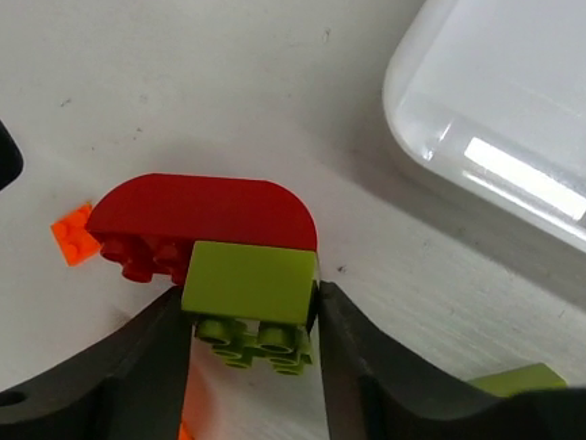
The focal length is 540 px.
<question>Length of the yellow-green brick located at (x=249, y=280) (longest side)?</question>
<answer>0.031 m</answer>
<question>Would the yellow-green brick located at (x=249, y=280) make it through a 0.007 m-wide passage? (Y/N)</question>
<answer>N</answer>
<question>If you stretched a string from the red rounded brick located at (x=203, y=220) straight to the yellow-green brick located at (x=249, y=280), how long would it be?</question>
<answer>0.021 m</answer>
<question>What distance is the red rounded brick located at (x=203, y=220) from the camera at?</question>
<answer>0.139 m</answer>
